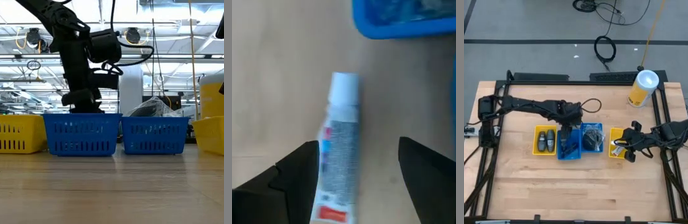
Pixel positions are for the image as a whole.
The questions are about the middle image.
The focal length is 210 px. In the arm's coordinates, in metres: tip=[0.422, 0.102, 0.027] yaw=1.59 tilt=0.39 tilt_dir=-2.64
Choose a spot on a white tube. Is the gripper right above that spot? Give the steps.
White tube: pixel (338, 145)
Where the gripper would land: (362, 137)
Error right in the image ≈ -0.014 m
Error up in the image ≈ -0.005 m
Image right, in the arm's axes = (cos(yaw), sin(yaw)) = (cos(1.59), sin(1.59)) = (-0.019, 1.000)
Image up, in the arm's axes = (-sin(yaw), cos(yaw)) = (-1.000, -0.019)
Move = error right * image right + error up * image up = -0.014 * (-0.019, 1.000) + (-0.005) * (-1.000, -0.019) = (0.005, -0.014) m
Target = tip + move = (0.422, 0.102) + (0.005, -0.014) = (0.427, 0.088) m
Length of the move = sqrt(0.005^2 + (-0.014)^2) = 0.015 m
Lined up (within 0.02 m)? 0.015 < 0.02, so yes
